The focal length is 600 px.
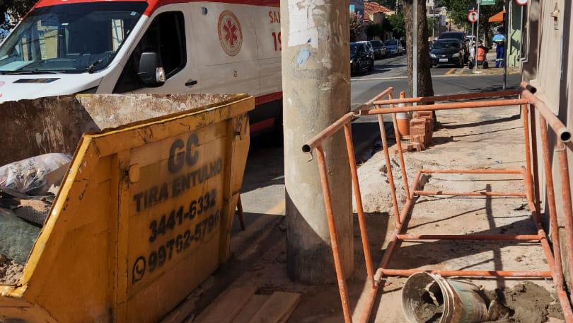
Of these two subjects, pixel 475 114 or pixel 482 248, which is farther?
pixel 475 114

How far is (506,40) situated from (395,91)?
6114mm

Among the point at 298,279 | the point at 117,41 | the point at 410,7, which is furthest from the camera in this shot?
the point at 410,7

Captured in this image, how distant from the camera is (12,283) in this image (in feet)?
10.2

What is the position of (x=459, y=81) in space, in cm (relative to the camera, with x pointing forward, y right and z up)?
(2357, 682, 316)

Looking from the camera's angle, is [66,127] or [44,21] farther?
[44,21]

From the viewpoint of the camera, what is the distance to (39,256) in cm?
302

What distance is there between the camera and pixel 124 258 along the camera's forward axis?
12.1 ft

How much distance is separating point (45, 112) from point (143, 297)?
9.25 feet

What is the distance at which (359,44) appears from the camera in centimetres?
2913

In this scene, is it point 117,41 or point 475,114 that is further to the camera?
point 475,114

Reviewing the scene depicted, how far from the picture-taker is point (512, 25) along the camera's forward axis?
3111cm

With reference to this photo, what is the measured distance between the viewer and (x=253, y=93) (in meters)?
9.91

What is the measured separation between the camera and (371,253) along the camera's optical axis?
555cm

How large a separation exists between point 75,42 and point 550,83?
5.86 m

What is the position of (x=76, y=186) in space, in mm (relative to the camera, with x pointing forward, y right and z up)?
(3162, -1086, -129)

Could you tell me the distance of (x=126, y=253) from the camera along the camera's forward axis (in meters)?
3.69

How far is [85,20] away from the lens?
8101mm

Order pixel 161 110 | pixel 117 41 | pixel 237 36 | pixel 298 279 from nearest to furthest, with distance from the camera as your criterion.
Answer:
pixel 298 279, pixel 161 110, pixel 117 41, pixel 237 36

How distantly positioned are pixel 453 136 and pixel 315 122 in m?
7.49

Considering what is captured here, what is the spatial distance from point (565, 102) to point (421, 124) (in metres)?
4.80

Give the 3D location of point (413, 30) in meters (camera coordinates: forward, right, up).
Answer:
(10.95, 2.32, 2.39)

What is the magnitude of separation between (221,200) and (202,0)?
4.59 metres
